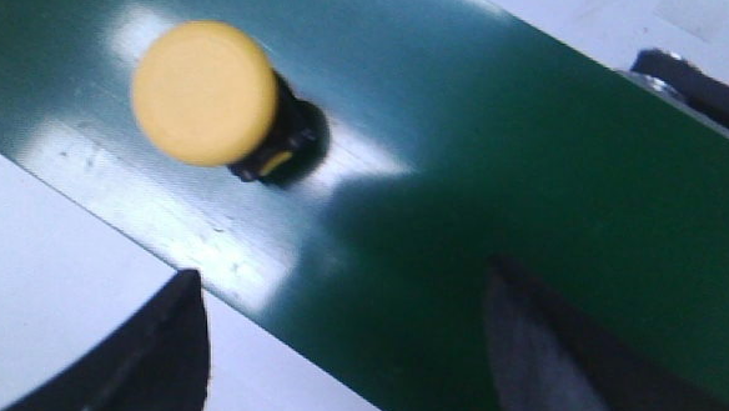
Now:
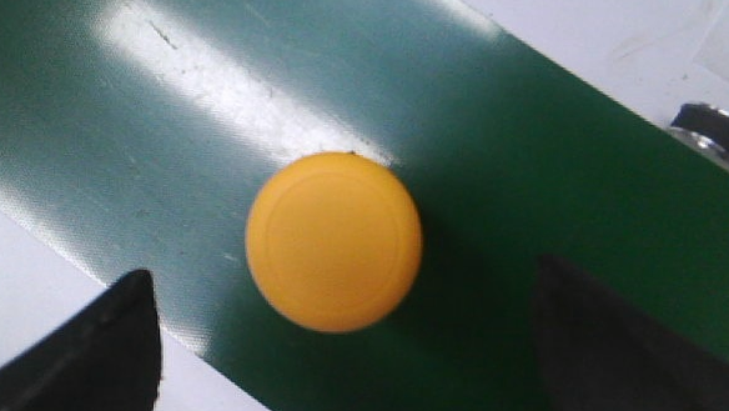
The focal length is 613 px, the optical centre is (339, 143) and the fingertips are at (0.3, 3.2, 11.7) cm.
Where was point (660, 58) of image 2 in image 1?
[622, 12]
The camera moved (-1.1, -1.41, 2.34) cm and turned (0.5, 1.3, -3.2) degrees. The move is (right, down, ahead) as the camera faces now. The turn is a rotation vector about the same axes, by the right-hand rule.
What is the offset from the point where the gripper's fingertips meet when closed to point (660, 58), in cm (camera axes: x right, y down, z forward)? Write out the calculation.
In image 1: (622, 12)
Lens distortion: small
Corrected for the turn = (622, 12) rotated by (-0.5, -1.3, 3.2) degrees = (611, 34)
Disparity in x = 611 - 660 = -49 px
Pixels from centre = 611 - 339 = 272 px
Depth = (focal length × move right - pixels from centre × move ahead) / disparity = (613 × (-1.1) - 272 × 2.34) / (-49) = (-674.3 - 636.48) / (-49) = -1310.78 / (-49) = 26.8 cm
Right of the camera = (x - centre x) × depth / focal length = (660 - 339) × 26.8 / 613 = 14.0 cm
Down from the camera = (y - centre y) × depth / focal length = (58 - 143) × 26.8 / 613 = -3.7 cm
Offset = (right, down, depth) - fingertips = (14.0, -3.7, 26.8) - (0.3, 3.2, 11.7) = (13.7, -6.9, 15.1) cm
Would closing now pinch that exact spot? no
